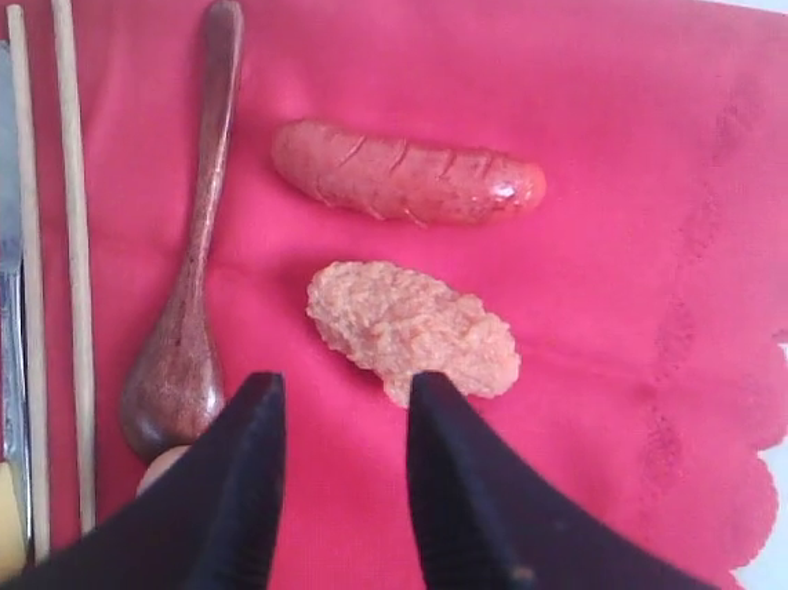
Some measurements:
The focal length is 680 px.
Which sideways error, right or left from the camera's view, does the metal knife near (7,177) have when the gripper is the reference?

left

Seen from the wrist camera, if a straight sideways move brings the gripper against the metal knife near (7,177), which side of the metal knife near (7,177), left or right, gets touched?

right

